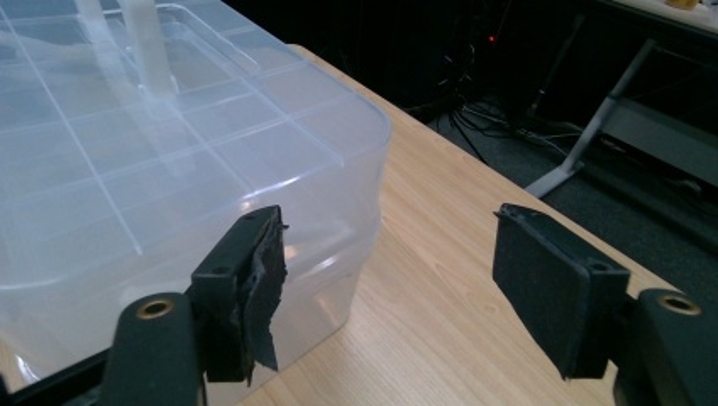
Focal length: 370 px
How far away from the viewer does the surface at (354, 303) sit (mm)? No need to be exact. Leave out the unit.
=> 312
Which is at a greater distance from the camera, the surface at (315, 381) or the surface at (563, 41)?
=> surface at (563, 41)
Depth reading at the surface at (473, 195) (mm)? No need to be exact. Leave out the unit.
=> 436
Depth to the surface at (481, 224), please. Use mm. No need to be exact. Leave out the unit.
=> 403
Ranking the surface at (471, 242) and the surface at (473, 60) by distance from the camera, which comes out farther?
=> surface at (473, 60)
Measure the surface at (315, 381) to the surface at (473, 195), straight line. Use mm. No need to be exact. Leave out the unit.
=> 276
